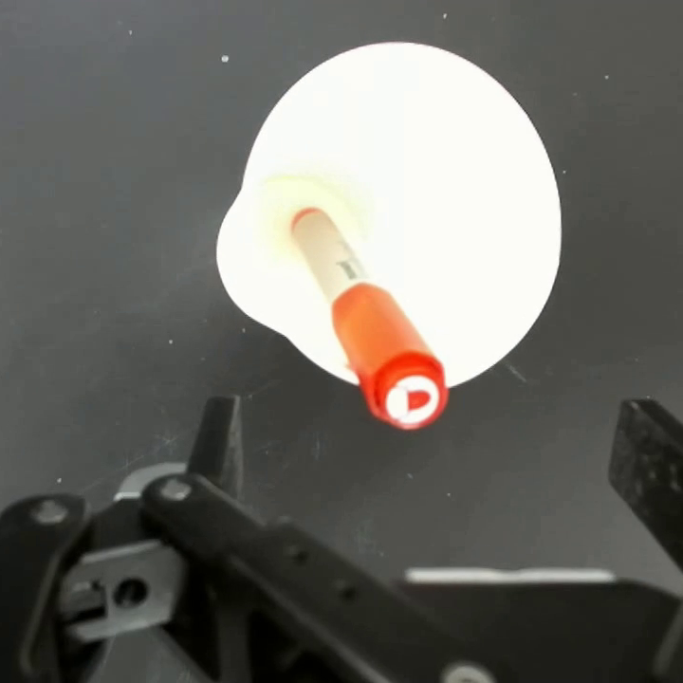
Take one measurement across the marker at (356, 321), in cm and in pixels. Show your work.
Physical span ≈ 1.7 cm
Edges: (335, 332), (395, 302)
Span in the image = √((395 - 335)² + (332 - 302)²) = 67 px
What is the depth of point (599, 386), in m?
0.335
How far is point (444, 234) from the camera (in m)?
0.190
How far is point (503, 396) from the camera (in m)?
0.317
